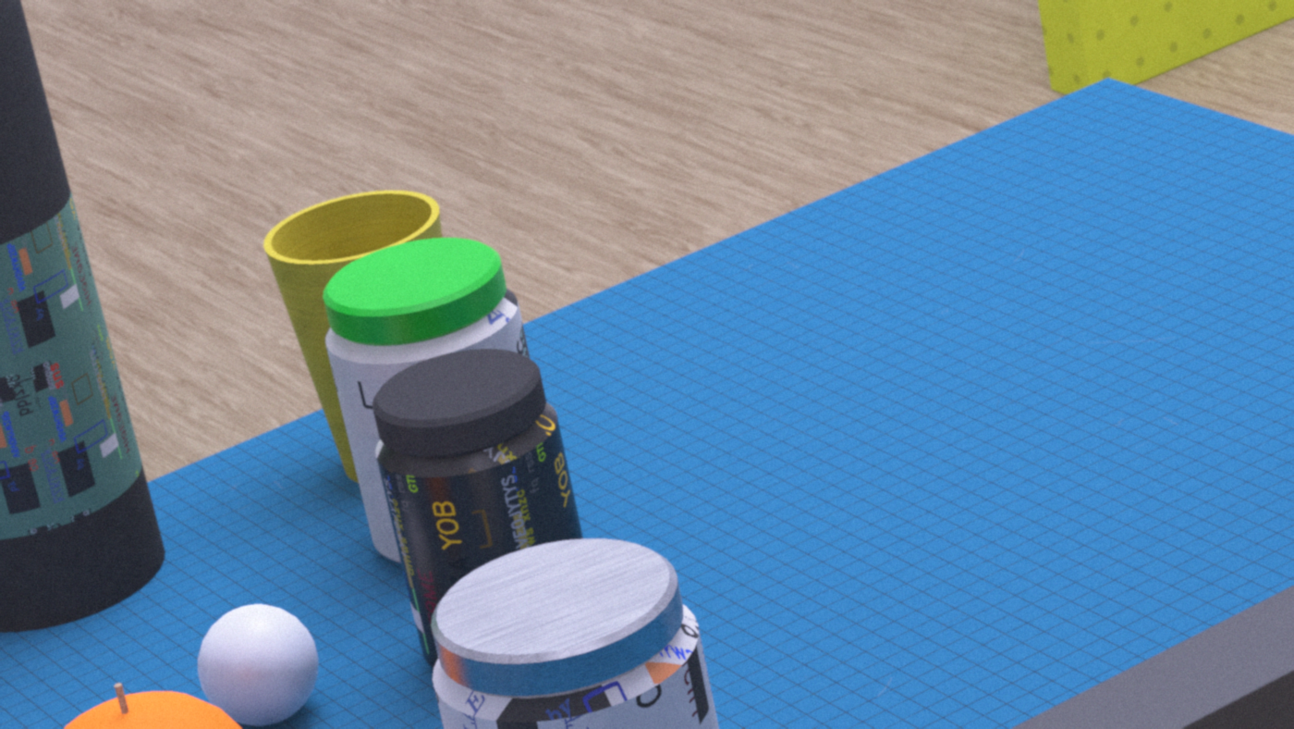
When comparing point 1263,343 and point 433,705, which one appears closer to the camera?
point 433,705

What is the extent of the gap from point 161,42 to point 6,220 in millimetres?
3661

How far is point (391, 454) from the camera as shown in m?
1.362

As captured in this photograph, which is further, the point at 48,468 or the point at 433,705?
the point at 48,468

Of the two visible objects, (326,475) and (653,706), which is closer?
(653,706)

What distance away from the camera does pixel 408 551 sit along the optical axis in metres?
1.372

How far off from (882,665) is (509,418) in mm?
155

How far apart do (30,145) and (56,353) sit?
80mm

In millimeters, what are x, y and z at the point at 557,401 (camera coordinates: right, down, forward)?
(-37, 15, 1600)

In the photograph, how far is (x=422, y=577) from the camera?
1.372 m

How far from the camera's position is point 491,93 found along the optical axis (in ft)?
15.215

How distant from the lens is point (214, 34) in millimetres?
5045

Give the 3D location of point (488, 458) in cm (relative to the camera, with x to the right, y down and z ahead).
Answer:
(-5.5, 3.2, 134.7)

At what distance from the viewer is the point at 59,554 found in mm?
1484

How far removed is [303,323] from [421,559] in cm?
19.1

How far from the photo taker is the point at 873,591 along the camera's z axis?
139.7 cm

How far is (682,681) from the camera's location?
1165mm

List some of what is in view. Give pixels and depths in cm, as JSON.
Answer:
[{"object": "jar", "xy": [571, 643], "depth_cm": 114.6}]
